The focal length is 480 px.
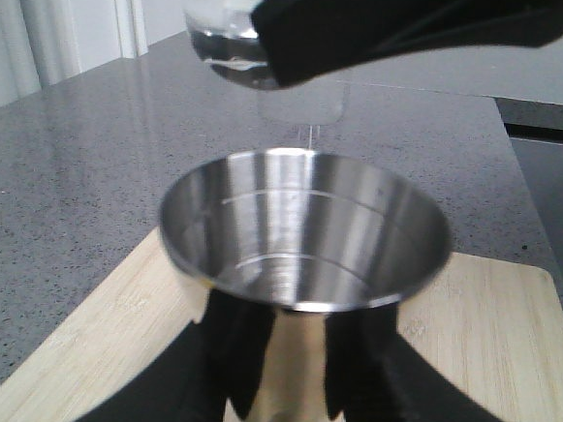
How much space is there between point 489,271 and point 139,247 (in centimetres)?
24.1

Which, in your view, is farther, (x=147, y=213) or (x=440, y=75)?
(x=440, y=75)

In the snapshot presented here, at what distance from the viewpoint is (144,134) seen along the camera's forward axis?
0.56 meters

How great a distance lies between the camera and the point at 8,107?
1.994 ft

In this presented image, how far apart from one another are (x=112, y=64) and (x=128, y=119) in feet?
0.87

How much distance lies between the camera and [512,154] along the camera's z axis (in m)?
0.54

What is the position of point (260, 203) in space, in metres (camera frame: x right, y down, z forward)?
(-0.004, -0.001, 0.094)

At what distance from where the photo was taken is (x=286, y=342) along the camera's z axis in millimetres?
62

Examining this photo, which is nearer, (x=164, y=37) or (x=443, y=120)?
(x=443, y=120)

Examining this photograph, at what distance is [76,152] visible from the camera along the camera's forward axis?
506 millimetres

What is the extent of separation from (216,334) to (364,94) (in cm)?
68.4

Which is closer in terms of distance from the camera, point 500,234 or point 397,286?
point 397,286

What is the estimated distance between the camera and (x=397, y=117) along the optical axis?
63.6 cm

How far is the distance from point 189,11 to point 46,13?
0.65 meters

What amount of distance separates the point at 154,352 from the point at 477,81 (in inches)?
28.80

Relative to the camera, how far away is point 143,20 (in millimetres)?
860

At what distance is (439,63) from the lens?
89.8 cm

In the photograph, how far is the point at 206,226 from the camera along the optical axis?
0.283 ft

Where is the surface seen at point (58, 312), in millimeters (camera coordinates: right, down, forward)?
(-139, 63, 306)

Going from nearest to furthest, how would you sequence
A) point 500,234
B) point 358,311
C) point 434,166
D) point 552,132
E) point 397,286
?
1. point 358,311
2. point 397,286
3. point 500,234
4. point 434,166
5. point 552,132

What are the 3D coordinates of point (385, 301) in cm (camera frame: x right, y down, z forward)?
(1.3, 1.1, 6.1)

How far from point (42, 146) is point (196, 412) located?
0.52 metres

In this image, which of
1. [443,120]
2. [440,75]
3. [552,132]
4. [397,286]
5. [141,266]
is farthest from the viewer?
[440,75]
